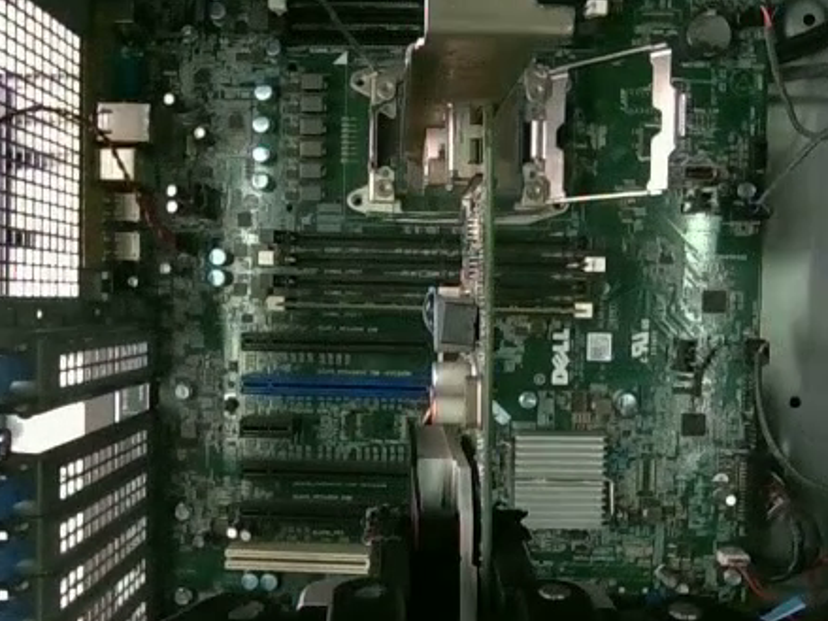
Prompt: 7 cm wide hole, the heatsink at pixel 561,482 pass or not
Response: yes

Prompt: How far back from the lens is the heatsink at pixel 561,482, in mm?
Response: 347 mm

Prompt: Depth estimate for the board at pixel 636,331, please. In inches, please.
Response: 13.7 in

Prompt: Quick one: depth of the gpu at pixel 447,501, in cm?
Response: 13.9 cm

